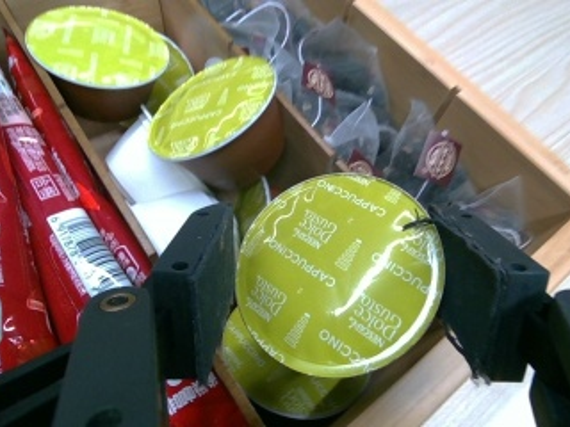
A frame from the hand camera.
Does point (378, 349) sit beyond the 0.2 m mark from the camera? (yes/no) no
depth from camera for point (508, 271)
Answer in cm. 6.9 cm
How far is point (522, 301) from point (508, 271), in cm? 0.7 cm
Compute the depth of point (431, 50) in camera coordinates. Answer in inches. 6.9 in
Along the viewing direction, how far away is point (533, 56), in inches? 11.9 in
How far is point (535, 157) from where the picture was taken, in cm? 14.8 cm
